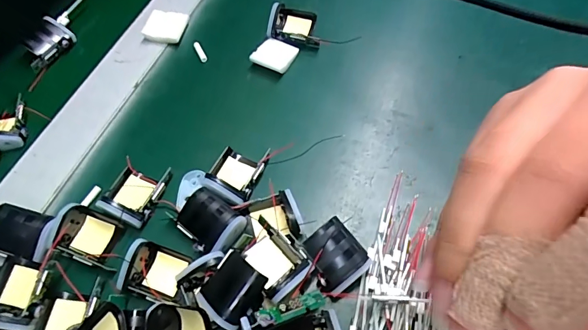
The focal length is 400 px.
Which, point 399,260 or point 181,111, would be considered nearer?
point 399,260

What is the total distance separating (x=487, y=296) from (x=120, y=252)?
0.861ft

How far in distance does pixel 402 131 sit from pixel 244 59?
0.518ft

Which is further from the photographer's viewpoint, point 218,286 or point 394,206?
point 394,206

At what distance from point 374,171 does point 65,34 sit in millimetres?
326

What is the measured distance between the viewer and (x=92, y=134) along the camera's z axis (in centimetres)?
33.6

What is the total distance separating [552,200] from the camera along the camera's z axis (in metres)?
0.094

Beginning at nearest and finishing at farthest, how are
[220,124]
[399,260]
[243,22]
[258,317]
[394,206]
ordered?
[258,317] → [399,260] → [394,206] → [220,124] → [243,22]

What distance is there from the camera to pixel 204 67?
1.215ft

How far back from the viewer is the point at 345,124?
33.9 centimetres

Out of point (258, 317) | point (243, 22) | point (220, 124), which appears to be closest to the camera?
point (258, 317)

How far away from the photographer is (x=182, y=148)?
0.335 metres

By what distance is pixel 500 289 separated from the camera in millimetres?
94

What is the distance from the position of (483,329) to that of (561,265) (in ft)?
0.080

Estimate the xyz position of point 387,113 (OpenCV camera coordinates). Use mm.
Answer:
(81, -45, 343)

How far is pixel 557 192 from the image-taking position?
9.4 cm

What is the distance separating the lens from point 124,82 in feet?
1.194

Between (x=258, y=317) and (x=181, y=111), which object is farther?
(x=181, y=111)

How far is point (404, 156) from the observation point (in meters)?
0.322

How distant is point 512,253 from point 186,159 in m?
0.276

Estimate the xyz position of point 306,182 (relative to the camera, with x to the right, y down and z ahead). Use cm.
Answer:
(1.0, 1.4, 31.6)

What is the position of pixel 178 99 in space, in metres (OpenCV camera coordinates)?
(-0.104, -0.059, 0.356)

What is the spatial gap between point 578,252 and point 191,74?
1.116 feet
